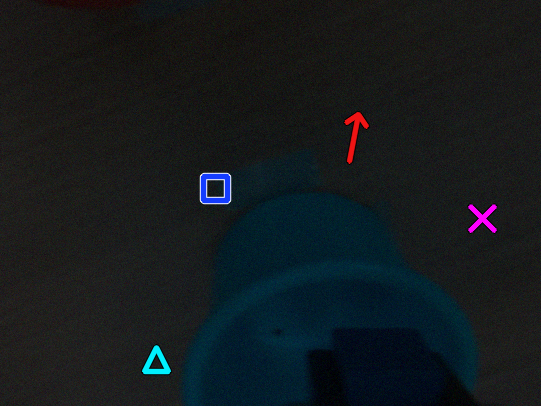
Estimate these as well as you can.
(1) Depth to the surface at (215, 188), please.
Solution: 22.1 cm
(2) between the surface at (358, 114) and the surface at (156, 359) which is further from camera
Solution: the surface at (156, 359)
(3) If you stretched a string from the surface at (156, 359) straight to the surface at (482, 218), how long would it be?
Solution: 17.1 cm
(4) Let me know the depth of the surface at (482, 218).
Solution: 23.8 cm
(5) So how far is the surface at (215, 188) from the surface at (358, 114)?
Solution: 6.8 cm
